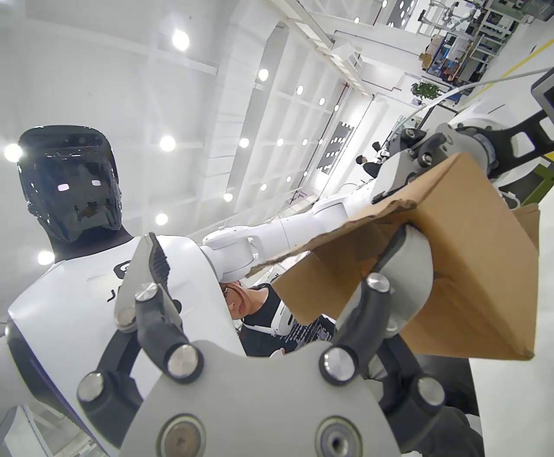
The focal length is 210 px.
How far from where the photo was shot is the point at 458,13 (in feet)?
10.44

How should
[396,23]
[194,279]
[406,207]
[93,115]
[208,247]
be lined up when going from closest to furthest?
[406,207] → [194,279] → [208,247] → [93,115] → [396,23]

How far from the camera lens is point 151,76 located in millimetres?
3544

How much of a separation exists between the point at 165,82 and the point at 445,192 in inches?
188.95

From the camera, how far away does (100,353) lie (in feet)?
0.75

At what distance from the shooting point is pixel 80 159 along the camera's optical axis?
0.37m

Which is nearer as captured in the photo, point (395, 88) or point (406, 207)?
point (406, 207)

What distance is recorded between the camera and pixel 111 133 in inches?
141.41

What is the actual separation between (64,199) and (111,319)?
0.25m

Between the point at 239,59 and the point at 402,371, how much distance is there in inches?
200.75

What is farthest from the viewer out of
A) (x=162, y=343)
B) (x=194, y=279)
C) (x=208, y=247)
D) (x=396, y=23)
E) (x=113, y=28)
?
(x=396, y=23)

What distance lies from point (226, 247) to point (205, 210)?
17.506 ft

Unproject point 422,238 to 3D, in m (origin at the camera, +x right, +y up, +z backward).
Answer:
(0.069, -0.009, -0.087)

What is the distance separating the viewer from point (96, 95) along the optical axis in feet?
10.42

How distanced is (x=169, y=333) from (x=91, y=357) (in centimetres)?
26.2

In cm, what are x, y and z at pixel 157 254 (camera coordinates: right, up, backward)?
(-5.6, -1.8, -10.8)

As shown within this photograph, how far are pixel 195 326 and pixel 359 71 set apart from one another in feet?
26.43

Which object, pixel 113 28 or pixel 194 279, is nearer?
pixel 194 279

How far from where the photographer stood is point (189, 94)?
13.322ft

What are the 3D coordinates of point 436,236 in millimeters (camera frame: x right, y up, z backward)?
(77, -8, -89)

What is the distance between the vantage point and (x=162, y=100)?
3.84 meters

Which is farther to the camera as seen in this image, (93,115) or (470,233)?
(93,115)

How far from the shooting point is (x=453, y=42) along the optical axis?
3387 millimetres
